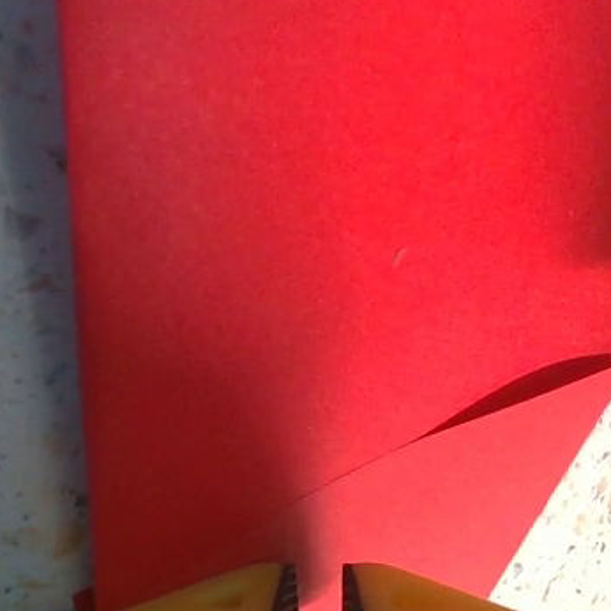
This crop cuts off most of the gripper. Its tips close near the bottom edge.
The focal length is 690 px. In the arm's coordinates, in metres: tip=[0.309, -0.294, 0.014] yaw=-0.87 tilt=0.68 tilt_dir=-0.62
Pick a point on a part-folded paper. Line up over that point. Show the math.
Part-folded paper: at (343, 186)
Where the gripper would land: (303, 585)
Error right in the picture ≈ 0.005 m
Error up in the picture ≈ 0.054 m
Picture right, in the arm's axes = (cos(yaw), sin(yaw)) = (cos(-0.87), sin(-0.87)) = (0.645, -0.764)
Picture up, in the arm's axes = (-sin(yaw), cos(yaw)) = (0.764, 0.645)
Move = error right × picture right + error up × picture up = 0.005 × (0.645, -0.764) + 0.054 × (0.764, 0.645) = (0.044, 0.031) m
Target = tip + move = (0.309, -0.294) + (0.044, 0.031) = (0.353, -0.263) m
Distance to move = √(0.044² + 0.031²) = 0.054 m
Lined up to begin with (within 0.02 m)? 0.054 ≥ 0.02, so no
